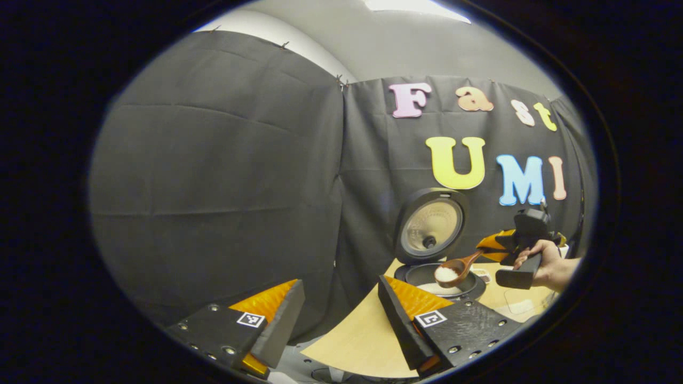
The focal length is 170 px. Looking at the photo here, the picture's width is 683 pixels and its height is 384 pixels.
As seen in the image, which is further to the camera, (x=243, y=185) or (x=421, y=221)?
(x=243, y=185)

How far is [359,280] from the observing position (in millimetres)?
1085

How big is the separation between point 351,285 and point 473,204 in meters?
1.038

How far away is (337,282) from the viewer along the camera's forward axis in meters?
1.076

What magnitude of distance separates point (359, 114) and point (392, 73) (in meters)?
2.175

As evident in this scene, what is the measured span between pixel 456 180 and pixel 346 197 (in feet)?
2.180

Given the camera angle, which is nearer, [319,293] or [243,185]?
[243,185]

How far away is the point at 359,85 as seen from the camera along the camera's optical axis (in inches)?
43.90

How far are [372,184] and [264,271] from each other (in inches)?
31.06

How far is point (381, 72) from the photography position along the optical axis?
2206 mm

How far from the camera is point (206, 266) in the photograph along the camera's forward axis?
40.0cm

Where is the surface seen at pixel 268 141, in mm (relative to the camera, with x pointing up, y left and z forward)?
(263, 318, 655)

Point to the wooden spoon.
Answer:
(454,270)

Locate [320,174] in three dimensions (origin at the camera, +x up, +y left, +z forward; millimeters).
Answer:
(127, 117, 946)

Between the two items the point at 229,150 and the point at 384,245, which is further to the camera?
the point at 384,245

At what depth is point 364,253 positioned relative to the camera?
1045mm

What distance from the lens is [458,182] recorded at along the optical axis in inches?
29.74

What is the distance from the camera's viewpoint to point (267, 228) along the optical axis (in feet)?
2.128
